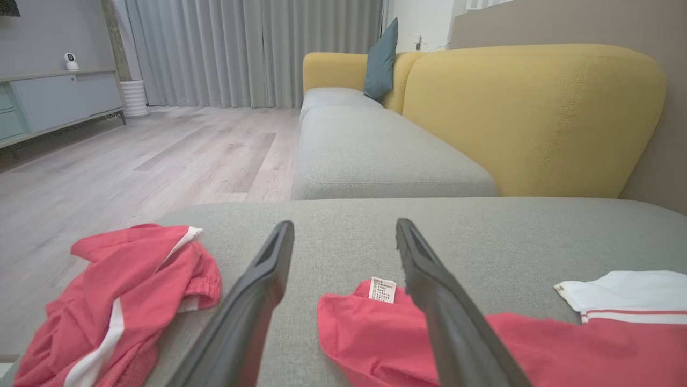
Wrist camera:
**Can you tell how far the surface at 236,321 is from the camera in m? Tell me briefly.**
Somewhere near 0.06 m.

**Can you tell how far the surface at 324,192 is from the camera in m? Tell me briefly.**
Somewhere near 0.65 m.

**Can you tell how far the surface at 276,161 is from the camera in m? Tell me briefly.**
Somewhere near 1.75 m.

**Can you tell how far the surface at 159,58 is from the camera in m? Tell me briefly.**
Somewhere near 3.21 m.

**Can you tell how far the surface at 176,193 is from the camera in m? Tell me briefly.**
Somewhere near 1.29 m.

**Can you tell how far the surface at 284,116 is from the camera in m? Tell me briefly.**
Somewhere near 3.08 m.

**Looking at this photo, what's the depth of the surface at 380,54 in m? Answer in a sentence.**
It's about 1.82 m away.

